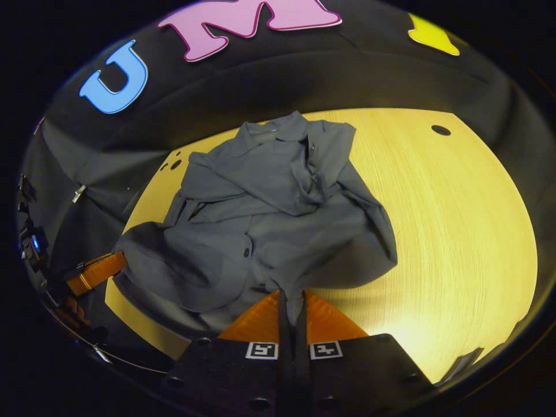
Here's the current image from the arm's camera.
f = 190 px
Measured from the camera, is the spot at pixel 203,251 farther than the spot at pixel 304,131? no
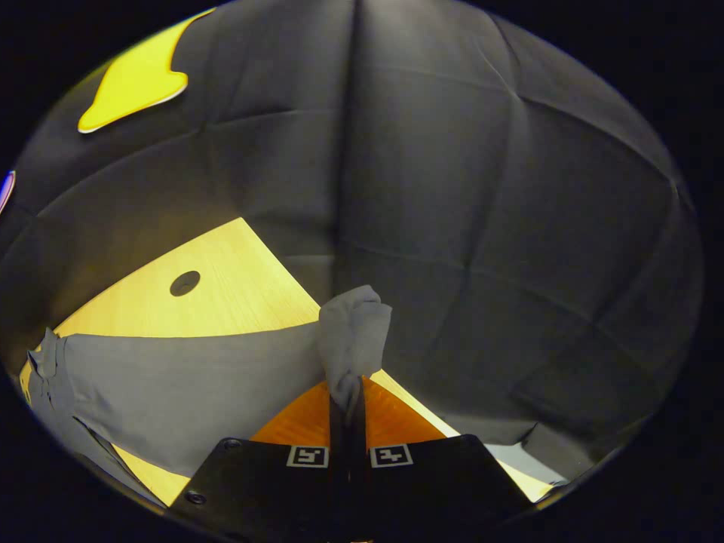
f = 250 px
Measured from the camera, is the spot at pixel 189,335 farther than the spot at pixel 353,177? no
